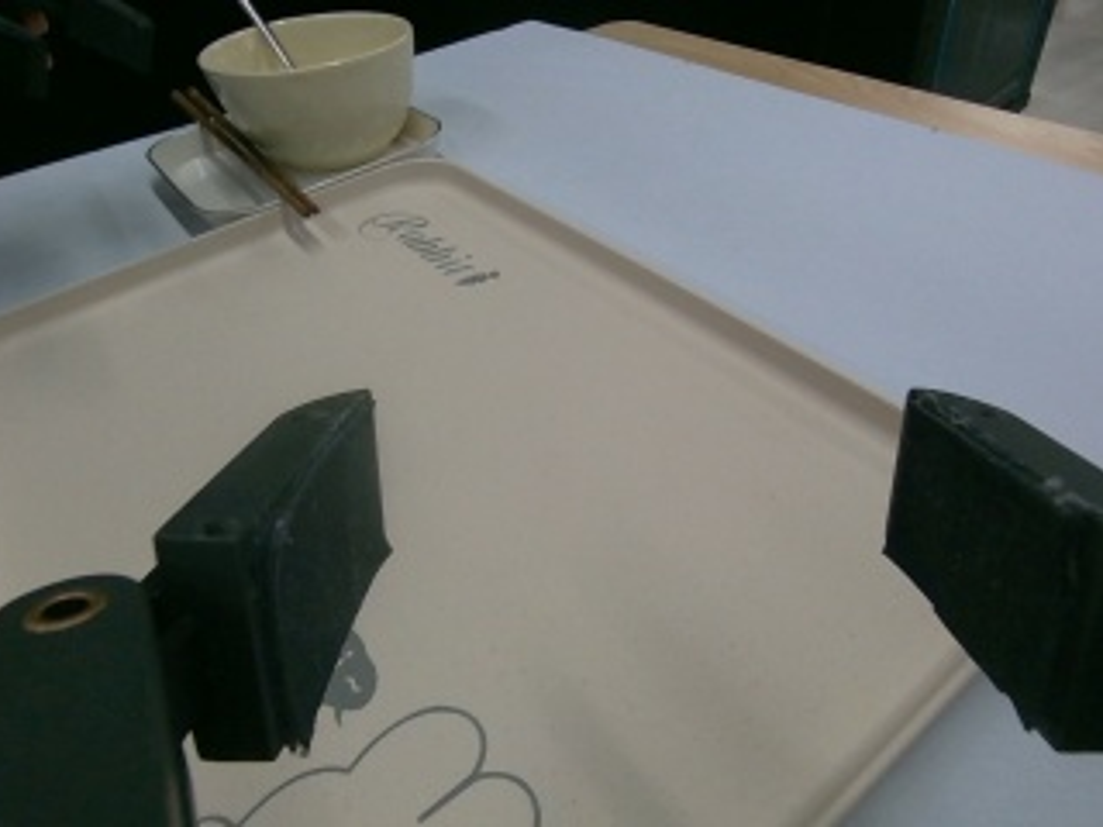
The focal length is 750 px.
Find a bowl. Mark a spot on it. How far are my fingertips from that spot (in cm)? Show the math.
Where the fingertips would meet: pixel (654, 456), depth ≈ 11.2 cm
Bowl: pixel (315, 77), depth ≈ 39.4 cm
Forward = object depth − fingertip depth = 39.4 − 11.2 = 28.2 cm
Right of the fingertips ≈ -15.7 cm
Down from the fingertips ≈ -18.4 cm
Distance = √(forward² + right² + down²) = √(28.2² + (-15.7)² + (-18.4)²) = 37.2 cm
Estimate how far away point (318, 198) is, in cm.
40.9
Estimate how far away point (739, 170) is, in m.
0.414
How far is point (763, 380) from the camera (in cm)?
27.4
